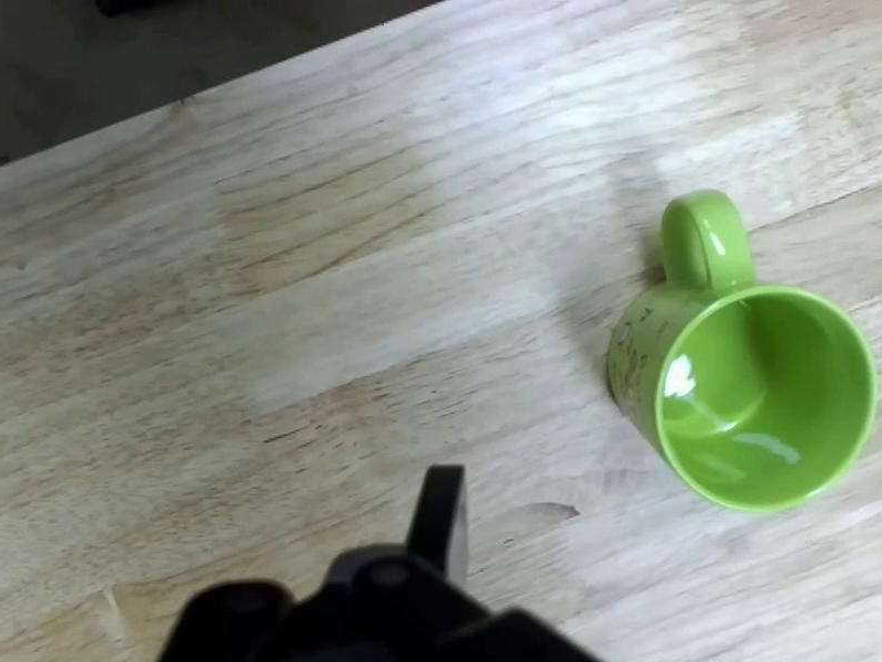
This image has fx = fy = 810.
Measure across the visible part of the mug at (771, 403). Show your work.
Real size ≈ 11.2 cm
Edge pixels: (651, 286), (842, 473)
Size in pixels = √((842 − 651)² + (473 − 286)²) = 267 px
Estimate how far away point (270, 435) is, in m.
0.380
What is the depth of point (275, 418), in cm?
37.8
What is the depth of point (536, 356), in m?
0.384
